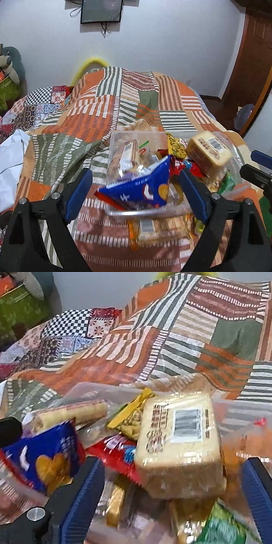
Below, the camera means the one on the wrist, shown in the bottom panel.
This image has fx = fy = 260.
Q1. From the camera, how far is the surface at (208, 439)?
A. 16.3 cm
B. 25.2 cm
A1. A.

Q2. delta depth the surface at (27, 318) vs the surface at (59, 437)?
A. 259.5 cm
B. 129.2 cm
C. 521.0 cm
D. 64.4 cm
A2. B.

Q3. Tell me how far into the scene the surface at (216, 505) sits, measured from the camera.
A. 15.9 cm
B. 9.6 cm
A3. A.

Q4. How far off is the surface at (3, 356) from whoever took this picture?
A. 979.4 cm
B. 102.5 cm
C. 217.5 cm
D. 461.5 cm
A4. B.

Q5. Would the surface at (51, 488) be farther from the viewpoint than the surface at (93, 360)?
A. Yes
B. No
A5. B.

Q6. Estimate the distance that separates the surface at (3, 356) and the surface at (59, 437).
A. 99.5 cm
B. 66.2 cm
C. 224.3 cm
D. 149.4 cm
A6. A.

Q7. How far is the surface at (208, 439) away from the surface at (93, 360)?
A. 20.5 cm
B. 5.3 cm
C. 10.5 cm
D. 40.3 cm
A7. D.

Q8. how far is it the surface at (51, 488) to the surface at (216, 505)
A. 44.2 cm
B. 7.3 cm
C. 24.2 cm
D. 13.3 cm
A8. D.

